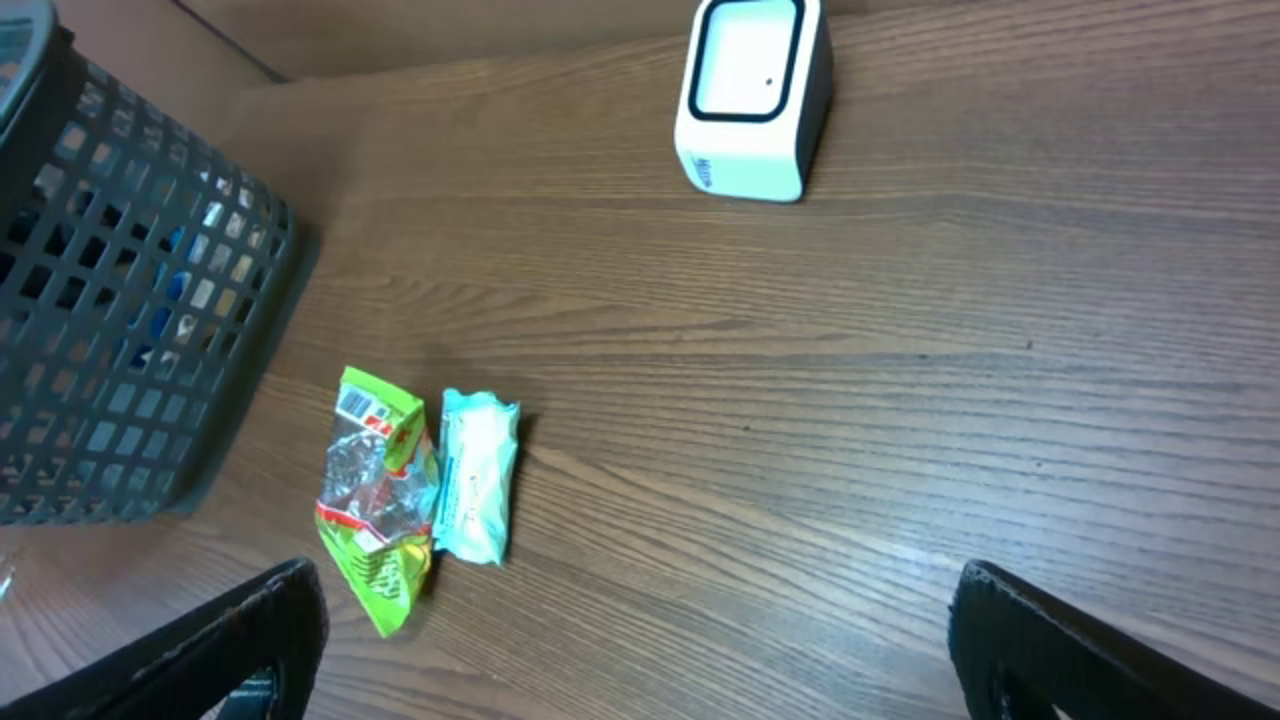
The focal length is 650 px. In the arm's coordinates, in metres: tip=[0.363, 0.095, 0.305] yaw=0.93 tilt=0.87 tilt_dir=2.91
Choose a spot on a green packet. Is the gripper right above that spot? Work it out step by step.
Green packet: pixel (375, 503)
Where the gripper would land: (872, 594)
Error right in the picture: about -0.334 m
Error up in the picture: about 0.059 m
Picture right, in the arm's axes = (cos(yaw), sin(yaw)) = (cos(0.93), sin(0.93)) = (0.598, 0.802)
Picture up, in the arm's axes = (-sin(yaw), cos(yaw)) = (-0.802, 0.598)
Move = error right * picture right + error up * picture up = -0.334 * (0.598, 0.802) + 0.059 * (-0.802, 0.598) = (-0.247, -0.233) m
New position = tip + move = (0.363, 0.095) + (-0.247, -0.233) = (0.116, -0.138) m
Length of the move = sqrt((-0.247)^2 + (-0.233)^2) = 0.340 m
Lined up (within 0.02 m)? 0.340 >= 0.02, so no
